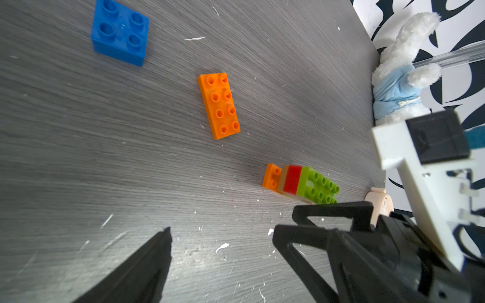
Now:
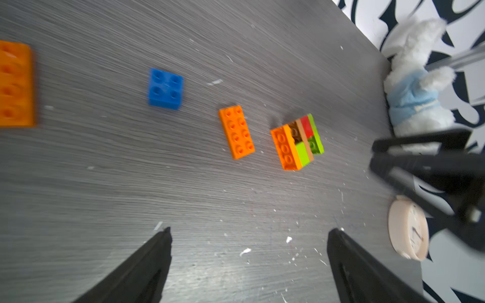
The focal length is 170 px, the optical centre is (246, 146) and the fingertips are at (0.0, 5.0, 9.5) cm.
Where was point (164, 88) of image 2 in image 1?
[117, 28]
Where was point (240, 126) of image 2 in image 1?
[224, 99]
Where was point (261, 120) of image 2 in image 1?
[249, 95]
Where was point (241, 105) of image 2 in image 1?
[227, 73]
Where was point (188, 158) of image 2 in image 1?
[154, 134]
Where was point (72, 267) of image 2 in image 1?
out of view
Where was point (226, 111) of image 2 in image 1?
[208, 78]
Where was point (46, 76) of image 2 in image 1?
out of view
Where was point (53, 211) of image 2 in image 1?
out of view
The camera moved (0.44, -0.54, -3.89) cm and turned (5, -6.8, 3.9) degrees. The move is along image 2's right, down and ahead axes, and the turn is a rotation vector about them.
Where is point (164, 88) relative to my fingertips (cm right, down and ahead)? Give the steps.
Same point in image 1: (117, 28)
Lens distortion: small
With the camera's turn undone = (117, 28) rotated by (-5, 6.8, -3.9) degrees = (145, 64)
Parallax in y = 64 - 88 = -24 px
Pixels from centre = 64 - 146 = -82 px
Depth = (focal length * move down - pixels from centre * move ahead) / parallax = (170 * (-0.54) - (-82) * (-3.89)) / (-24) = (-91.8 - 318.98) / (-24) = -410.78 / (-24) = 17.1 cm
Right of the camera ~ -8.4 cm
Down from the camera ~ -5.4 cm
Offset = (right, down, depth) - fingertips = (-8.4, -5.4, 17.1) - (0.0, 5.0, 9.5) = (-8.4, -10.4, 7.6) cm
Between the fingers? no
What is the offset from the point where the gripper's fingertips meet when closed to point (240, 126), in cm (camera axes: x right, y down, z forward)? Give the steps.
Same point in image 1: (224, 99)
Lens distortion: small, but non-square pixels can throw off triangulation
Estimated depth ~ 22.9 cm
Right of the camera ~ -0.9 cm
Down from the camera ~ -2.5 cm
Offset = (right, down, depth) - fingertips = (-0.9, -2.5, 22.9) - (0.0, 5.0, 9.5) = (-0.9, -7.5, 13.4) cm
Between the fingers? no
